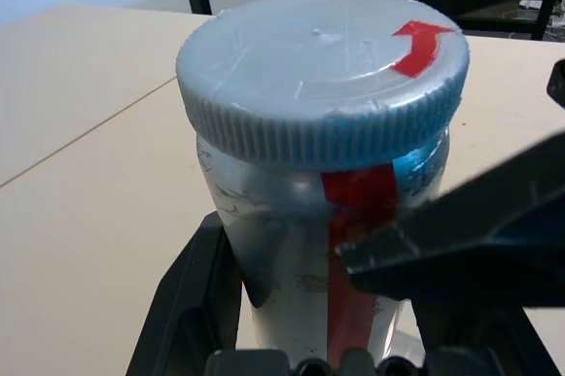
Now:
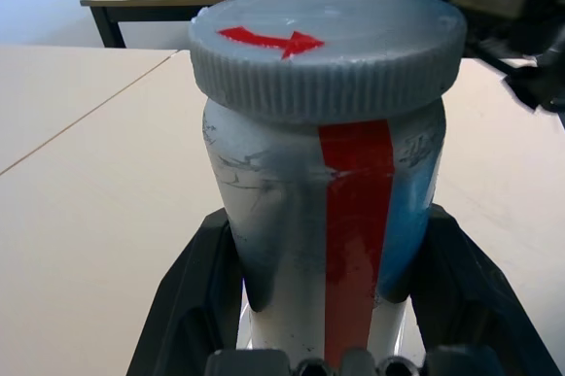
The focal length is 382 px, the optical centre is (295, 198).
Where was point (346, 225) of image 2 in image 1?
moved
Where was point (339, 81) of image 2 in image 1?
moved
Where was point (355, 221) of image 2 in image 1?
moved
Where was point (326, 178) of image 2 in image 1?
moved
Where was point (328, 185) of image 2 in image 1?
moved
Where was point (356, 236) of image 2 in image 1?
moved
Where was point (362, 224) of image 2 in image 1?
moved
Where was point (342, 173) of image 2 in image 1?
moved
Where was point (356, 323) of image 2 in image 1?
on the gripper
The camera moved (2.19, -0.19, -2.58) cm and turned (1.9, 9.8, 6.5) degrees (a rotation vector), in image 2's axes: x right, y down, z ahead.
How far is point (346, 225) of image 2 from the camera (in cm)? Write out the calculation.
In image 1: it moved, so can't triangulate
Estimated depth ≈ 7.7 cm
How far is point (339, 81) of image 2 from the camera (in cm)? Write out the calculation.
In image 1: it moved, so can't triangulate
Estimated depth ≈ 5.9 cm
